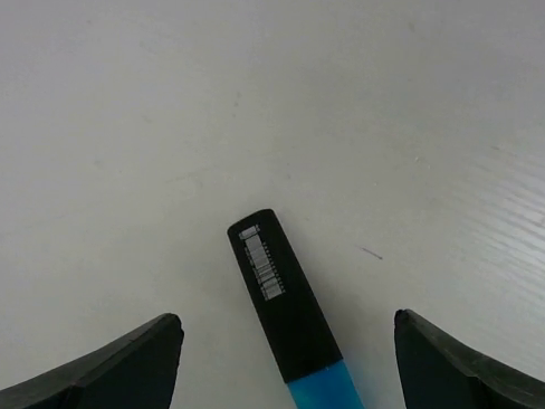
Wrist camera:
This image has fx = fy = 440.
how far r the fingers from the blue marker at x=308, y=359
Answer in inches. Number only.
1.3

